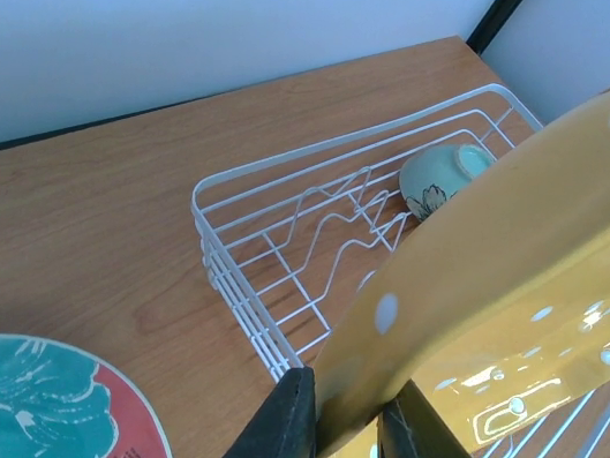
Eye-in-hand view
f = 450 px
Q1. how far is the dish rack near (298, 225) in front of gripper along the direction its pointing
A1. Approximately 346 millimeters.

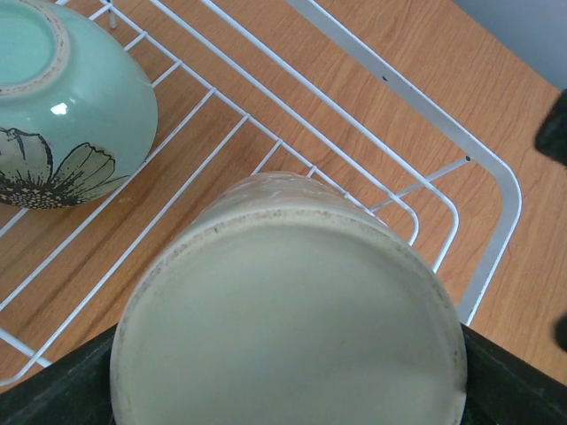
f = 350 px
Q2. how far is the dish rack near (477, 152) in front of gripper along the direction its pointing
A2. Approximately 113 millimeters.

